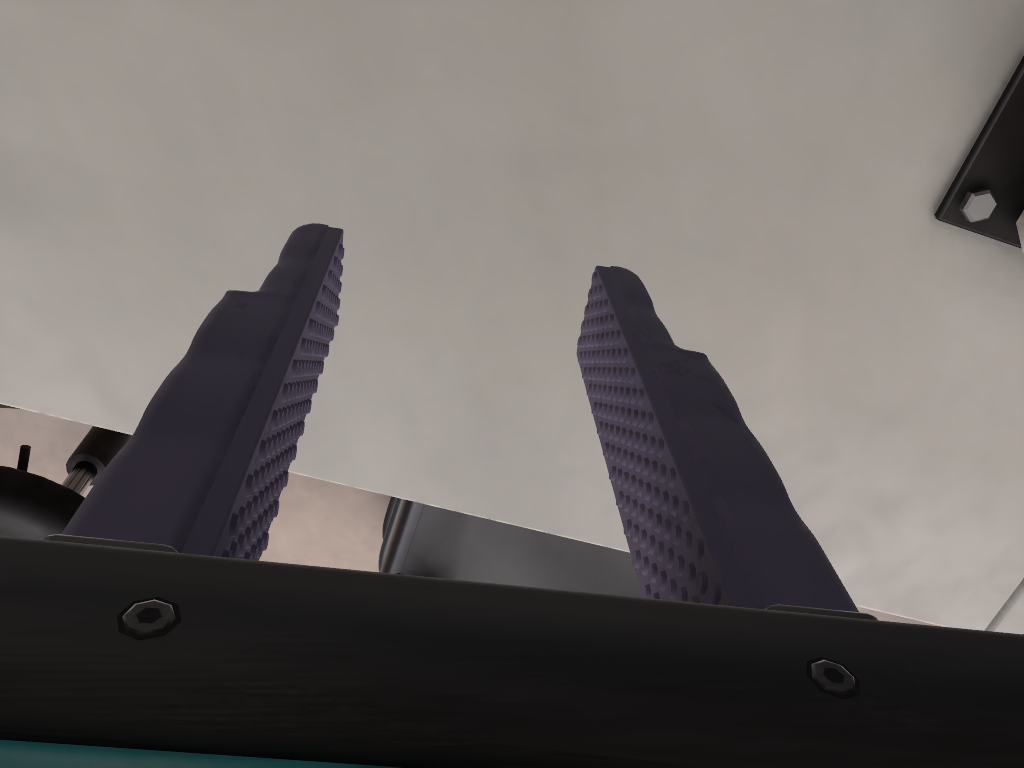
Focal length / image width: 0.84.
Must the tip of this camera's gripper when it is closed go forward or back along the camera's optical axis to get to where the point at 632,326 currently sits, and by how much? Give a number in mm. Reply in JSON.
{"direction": "back", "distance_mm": 33}

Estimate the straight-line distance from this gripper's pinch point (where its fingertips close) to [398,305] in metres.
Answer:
0.161

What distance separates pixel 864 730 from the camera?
7.2 centimetres

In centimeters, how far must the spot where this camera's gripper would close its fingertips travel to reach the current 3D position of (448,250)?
15.1

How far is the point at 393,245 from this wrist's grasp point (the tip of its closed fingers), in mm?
153

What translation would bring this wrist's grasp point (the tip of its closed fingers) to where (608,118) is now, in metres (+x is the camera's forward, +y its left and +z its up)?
(0.125, -0.048, 0.081)

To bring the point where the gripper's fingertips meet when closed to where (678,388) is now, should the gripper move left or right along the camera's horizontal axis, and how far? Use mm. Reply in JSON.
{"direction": "right", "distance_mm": 40}

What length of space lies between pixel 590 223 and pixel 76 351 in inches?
8.78

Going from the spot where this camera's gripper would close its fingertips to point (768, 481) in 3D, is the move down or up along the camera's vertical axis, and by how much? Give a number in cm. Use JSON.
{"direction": "down", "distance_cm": 3.6}

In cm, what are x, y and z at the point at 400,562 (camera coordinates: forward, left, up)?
(121.9, 15.8, -25.2)

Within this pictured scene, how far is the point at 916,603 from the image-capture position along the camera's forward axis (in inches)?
18.02

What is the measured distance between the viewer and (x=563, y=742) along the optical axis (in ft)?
0.215

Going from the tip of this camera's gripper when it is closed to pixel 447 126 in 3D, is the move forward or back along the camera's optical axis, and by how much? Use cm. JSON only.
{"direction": "forward", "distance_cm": 12.4}

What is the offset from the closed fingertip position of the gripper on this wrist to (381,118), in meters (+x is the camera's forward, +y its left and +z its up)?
(0.121, 0.038, 0.079)

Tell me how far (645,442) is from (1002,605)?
1.354 ft

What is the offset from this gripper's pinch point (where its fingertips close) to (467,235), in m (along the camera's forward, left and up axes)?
(0.144, 0.007, 0.039)

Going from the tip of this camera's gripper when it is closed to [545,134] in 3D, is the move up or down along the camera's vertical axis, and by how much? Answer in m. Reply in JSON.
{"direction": "up", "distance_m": 0.075}

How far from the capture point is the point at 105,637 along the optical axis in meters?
0.067

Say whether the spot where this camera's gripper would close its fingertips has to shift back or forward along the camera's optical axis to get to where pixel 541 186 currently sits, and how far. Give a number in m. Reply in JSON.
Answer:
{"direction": "forward", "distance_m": 0.136}

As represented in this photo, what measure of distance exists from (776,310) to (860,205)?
0.177ft
